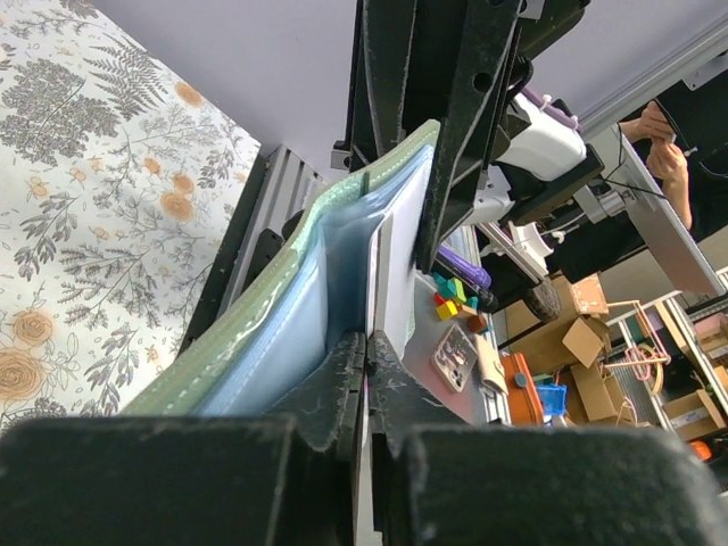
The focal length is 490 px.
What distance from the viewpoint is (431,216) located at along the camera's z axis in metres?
0.181

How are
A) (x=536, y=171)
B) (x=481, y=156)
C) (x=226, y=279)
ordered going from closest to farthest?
(x=481, y=156)
(x=536, y=171)
(x=226, y=279)

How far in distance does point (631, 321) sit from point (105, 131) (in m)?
4.323

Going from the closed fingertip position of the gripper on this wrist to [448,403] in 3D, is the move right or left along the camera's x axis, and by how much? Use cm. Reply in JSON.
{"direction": "right", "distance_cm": 13.3}

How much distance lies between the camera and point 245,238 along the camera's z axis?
62.4 cm

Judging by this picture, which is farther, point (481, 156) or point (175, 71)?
point (175, 71)

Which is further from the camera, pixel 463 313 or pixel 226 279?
pixel 463 313

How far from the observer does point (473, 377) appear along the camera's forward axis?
0.865 meters

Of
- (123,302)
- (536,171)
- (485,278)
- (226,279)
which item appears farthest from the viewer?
(485,278)

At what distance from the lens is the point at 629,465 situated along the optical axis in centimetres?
3.2

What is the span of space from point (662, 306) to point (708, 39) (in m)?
3.779

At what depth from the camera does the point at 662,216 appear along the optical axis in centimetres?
84.5

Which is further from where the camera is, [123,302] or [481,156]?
[123,302]

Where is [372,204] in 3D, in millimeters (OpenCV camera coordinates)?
(2, -19, 134)

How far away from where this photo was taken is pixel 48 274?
1.353ft

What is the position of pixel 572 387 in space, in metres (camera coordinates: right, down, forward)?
(1.445, 0.791, 3.343)

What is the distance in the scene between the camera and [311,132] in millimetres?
793

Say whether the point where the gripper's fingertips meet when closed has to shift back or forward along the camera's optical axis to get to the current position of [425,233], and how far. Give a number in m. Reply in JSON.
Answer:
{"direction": "forward", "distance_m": 0.034}

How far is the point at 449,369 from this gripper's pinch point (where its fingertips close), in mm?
686

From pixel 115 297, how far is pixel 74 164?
0.150 metres

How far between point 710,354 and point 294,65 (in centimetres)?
391.7

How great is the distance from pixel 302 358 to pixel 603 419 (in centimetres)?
353.1

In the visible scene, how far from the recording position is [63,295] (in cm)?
41.3

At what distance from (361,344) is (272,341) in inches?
1.29

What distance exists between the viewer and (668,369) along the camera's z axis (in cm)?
363.3

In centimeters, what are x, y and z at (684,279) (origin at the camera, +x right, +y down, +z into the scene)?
(60.6, 1.2, 90.9)

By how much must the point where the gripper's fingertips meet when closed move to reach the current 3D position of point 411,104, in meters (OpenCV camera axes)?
(0.021, -0.096, 0.070)
